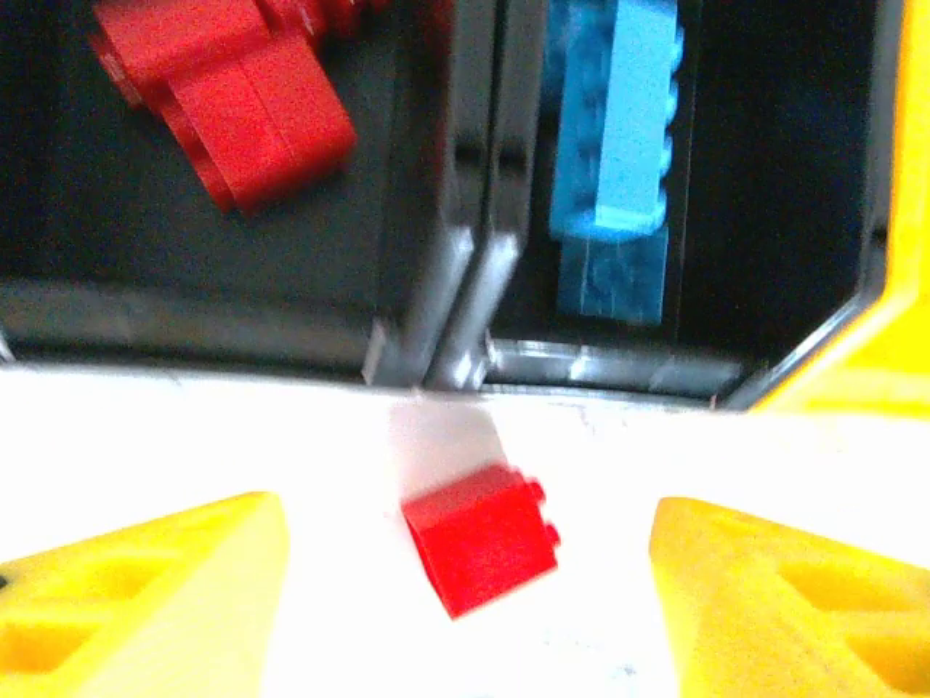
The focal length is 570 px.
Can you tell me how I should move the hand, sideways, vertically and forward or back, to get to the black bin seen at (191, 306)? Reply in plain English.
The arm brings its fingertips to the black bin seen at (191, 306) by translating the gripper 0.069 metres to the left, 0.013 metres up and 0.057 metres forward.

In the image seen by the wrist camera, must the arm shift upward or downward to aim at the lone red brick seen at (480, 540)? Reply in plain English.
To face the lone red brick seen at (480, 540) head-on, the arm should shift in its camera frame down.

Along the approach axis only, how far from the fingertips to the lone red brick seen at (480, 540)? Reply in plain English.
The axial distance from the jaws to the lone red brick seen at (480, 540) is 0.055 metres.

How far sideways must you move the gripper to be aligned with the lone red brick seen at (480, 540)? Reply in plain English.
The left/right gap between the gripper fingers and the lone red brick seen at (480, 540) measures 0.003 metres to the right.

